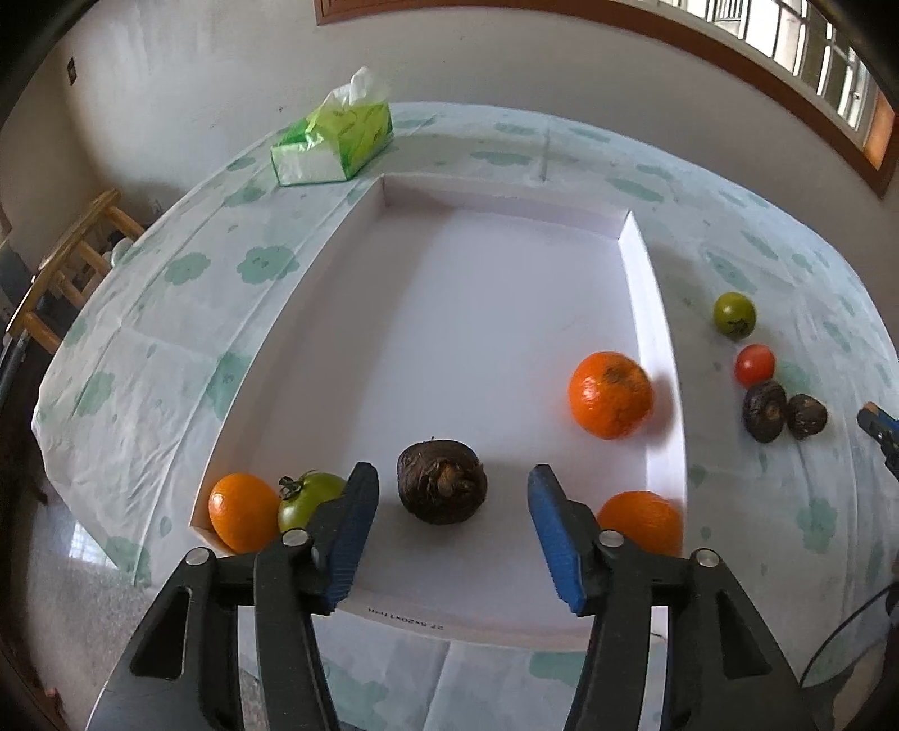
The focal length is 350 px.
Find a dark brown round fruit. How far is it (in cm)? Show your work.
Location: (441, 478)
Edge pixels: (398, 482), (486, 482)
Span in the image = 486 - 398 = 88 px
True span ≈ 3.5 cm
Depth = focal length · true span / span in the image = 350 · 3.5 / 88 = 13.9 cm
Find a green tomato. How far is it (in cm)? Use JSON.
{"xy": [735, 310], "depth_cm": 17.9}
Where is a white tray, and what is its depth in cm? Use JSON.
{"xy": [448, 313], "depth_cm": 20.2}
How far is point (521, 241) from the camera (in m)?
0.239
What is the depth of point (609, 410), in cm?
13.6
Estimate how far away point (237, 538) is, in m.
0.109
